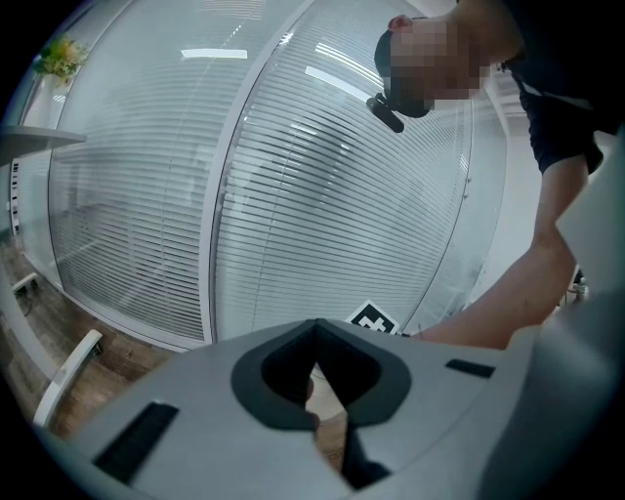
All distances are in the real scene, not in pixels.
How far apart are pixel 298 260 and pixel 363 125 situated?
45.0cm

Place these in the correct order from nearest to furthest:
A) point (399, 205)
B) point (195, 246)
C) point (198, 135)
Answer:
1. point (198, 135)
2. point (195, 246)
3. point (399, 205)

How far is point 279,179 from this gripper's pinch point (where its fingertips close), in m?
0.354

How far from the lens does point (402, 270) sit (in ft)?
1.897

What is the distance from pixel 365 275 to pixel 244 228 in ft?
1.475

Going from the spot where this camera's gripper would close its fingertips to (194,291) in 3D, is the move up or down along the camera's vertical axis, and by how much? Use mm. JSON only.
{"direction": "down", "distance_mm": 84}

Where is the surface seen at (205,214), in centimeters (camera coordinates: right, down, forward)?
(-28.0, -9.2, 32.8)

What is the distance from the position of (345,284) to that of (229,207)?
45.7cm

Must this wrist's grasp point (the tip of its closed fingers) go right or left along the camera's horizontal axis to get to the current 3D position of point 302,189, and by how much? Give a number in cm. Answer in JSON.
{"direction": "left", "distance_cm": 3.9}

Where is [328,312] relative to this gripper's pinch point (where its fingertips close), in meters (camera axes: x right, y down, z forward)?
(0.053, 0.200, 0.459)

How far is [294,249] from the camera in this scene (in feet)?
1.451

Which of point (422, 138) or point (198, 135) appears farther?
point (422, 138)

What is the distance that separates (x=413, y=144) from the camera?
1.248 ft

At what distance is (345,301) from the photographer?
567 mm

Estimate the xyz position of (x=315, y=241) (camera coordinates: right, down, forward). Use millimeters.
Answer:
(7, -24, 448)

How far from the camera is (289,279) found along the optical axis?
0.477 meters

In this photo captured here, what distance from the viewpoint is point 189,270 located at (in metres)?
0.374

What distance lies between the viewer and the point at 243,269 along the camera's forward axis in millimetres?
428

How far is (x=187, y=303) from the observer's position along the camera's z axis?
1.335 feet

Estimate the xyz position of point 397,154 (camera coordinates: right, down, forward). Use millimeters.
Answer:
(270, -305, 387)

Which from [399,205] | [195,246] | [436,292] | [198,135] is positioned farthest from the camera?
[436,292]

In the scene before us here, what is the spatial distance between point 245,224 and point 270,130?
25.3 centimetres

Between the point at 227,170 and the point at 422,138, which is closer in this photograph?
the point at 227,170

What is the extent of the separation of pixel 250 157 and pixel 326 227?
0.281 meters

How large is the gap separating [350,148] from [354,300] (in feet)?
1.770

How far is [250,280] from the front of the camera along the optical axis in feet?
1.468
